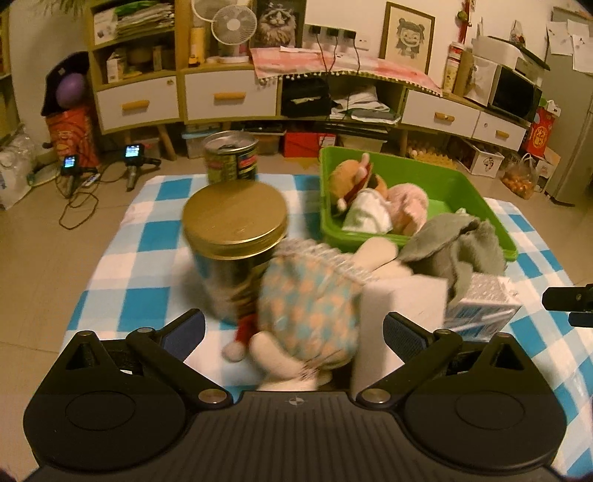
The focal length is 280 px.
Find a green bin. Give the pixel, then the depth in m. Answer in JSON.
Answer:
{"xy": [456, 184], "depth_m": 0.403}

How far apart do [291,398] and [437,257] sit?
0.637 feet

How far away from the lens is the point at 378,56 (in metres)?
1.098

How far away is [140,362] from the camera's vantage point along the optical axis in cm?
7.8

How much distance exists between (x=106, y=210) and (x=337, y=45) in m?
1.213

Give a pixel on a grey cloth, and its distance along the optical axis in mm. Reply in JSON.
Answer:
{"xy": [456, 243], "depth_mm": 225}

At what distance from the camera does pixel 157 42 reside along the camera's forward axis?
0.793 metres

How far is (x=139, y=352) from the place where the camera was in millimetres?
77

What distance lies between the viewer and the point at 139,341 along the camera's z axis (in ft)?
0.272

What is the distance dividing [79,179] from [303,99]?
1.043 meters

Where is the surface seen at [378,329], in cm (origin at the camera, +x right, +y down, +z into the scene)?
(5.1, 4.9, 16.1)

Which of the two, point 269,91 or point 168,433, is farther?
point 269,91

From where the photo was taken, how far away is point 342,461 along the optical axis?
4.1cm

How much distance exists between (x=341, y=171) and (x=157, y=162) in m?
0.962

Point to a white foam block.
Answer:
(400, 308)

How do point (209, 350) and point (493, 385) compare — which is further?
point (209, 350)

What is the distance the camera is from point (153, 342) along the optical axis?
0.084m

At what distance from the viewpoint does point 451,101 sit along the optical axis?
39.68 inches

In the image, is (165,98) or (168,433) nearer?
(168,433)

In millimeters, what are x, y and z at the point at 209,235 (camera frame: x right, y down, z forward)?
(-58, -10, 180)

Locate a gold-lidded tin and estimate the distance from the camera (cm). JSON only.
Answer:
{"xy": [235, 237], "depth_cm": 18.0}

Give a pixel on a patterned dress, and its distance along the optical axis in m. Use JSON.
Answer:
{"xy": [310, 312], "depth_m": 0.161}

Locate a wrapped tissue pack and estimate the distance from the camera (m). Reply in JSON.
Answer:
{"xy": [482, 310], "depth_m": 0.207}
